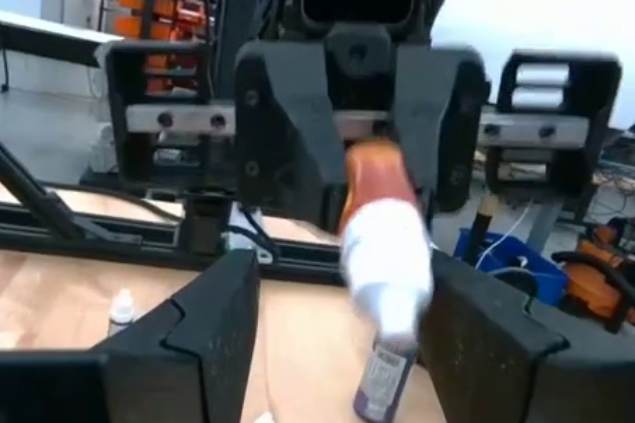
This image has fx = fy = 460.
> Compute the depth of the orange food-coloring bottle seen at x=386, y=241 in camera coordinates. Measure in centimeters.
8.2 centimeters
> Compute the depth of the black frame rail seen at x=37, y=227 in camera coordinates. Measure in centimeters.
48.7 centimeters
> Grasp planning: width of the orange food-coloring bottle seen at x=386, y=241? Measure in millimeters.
16 millimeters
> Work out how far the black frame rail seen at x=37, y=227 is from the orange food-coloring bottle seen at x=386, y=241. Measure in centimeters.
49.9 centimeters
